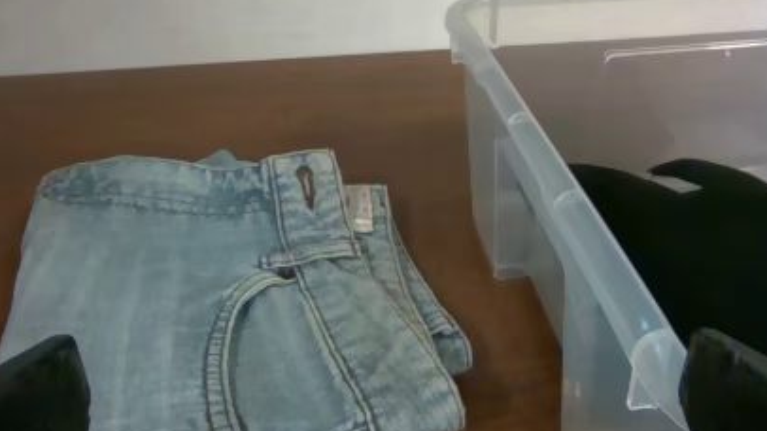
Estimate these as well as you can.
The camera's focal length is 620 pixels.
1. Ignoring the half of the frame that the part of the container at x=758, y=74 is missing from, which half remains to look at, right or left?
right
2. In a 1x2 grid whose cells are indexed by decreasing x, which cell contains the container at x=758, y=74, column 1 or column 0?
column 0
